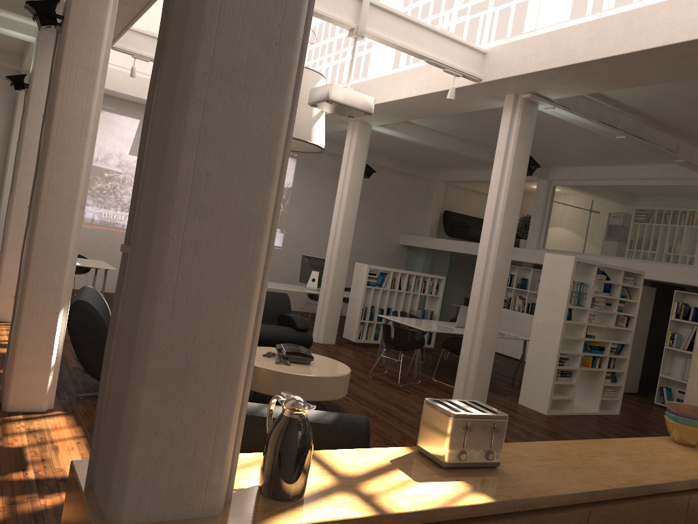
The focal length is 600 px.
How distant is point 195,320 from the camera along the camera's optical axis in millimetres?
2064

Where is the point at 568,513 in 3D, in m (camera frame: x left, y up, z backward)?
(-1.12, -1.28, -3.08)

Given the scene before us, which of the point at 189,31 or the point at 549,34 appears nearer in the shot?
the point at 189,31

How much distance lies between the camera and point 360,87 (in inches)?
472

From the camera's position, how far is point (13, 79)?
32.6 ft

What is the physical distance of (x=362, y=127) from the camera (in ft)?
44.0

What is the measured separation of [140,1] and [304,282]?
9273 millimetres

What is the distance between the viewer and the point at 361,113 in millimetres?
8026

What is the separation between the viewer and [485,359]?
31.2ft

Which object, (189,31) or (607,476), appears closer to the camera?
(189,31)

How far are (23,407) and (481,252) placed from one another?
658 cm

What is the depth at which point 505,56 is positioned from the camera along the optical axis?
870 centimetres

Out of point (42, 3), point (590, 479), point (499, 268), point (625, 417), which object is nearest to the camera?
point (590, 479)

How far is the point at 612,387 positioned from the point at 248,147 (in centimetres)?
1104

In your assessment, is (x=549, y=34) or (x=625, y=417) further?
(x=625, y=417)

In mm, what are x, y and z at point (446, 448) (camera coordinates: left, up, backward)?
(-499, -951, -3084)

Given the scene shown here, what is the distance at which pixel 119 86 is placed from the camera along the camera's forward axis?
14610 mm

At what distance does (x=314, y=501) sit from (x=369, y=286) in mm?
11476

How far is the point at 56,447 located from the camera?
5.43 meters

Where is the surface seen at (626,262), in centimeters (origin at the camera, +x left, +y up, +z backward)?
(-617, -1, -1346)

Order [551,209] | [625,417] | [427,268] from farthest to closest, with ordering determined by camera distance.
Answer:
[427,268] → [551,209] → [625,417]

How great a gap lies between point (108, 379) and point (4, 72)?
14703mm

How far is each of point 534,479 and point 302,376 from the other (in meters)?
4.57
